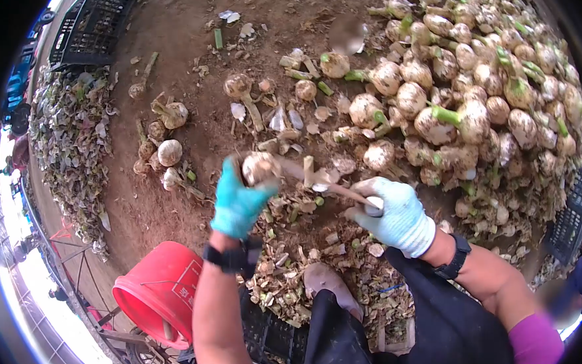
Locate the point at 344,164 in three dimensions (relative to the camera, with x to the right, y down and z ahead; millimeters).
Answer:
(98, -32, 365)

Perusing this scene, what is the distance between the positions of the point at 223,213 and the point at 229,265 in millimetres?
70

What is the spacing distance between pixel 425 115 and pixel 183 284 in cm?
58.9

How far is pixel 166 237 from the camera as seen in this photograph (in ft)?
1.692

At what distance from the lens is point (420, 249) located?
196 mm

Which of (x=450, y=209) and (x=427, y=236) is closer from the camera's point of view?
(x=427, y=236)

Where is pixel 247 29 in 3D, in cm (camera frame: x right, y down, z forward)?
(-9.3, -31.2, 32.4)

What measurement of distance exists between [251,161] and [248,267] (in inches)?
6.33

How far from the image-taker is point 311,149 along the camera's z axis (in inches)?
14.99

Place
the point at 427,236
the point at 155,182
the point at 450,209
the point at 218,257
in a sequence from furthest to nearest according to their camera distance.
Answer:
the point at 155,182, the point at 450,209, the point at 218,257, the point at 427,236

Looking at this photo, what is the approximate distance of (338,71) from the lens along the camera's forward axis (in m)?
0.305

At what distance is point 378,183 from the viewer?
21.9cm

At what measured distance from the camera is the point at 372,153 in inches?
12.88

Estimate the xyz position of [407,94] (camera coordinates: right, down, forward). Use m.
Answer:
(0.169, -0.130, 0.243)

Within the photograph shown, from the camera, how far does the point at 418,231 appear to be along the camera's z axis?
0.638 ft

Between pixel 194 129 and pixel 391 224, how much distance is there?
0.419m

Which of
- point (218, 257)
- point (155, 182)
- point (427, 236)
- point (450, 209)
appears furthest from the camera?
point (155, 182)

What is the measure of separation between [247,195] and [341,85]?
25.5 cm

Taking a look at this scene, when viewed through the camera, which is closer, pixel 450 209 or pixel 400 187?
pixel 400 187

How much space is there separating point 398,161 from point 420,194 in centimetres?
9.0

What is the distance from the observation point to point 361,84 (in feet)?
1.074

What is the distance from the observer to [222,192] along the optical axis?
265mm
